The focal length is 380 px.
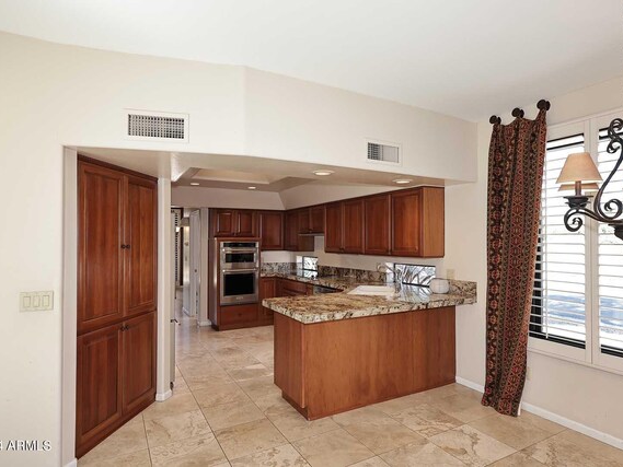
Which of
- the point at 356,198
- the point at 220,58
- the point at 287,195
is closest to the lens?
the point at 220,58

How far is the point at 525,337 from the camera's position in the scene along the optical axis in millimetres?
3271

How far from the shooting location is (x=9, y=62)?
2.32 metres

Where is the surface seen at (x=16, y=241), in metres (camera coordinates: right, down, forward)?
(-1.77, 0.05, 2.35)

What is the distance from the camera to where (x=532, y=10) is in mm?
2032

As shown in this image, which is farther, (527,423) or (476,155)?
(476,155)

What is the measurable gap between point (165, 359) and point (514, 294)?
3.33 meters

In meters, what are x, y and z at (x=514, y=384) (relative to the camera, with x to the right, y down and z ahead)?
(1.81, 1.35, 3.35)

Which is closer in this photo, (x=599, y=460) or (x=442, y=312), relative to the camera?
(x=599, y=460)

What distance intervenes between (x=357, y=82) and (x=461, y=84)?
2.76 ft

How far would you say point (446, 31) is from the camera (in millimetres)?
2242

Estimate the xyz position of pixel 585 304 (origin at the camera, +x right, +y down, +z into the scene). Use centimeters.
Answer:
(220, 57, 300)

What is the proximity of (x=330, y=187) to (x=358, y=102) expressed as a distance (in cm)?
270

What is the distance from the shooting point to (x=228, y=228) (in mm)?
6873

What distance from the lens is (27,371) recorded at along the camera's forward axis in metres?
2.35

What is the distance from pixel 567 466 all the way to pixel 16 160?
4093 millimetres

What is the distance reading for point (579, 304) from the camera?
3.04 m

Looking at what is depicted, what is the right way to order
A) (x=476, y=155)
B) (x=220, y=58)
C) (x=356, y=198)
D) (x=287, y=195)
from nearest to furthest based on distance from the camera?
(x=220, y=58), (x=476, y=155), (x=356, y=198), (x=287, y=195)

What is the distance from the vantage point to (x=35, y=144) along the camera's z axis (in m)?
2.38

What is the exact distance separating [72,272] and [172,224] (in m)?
1.32

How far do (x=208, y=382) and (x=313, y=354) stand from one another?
1.55 meters

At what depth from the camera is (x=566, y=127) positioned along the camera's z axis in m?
3.15
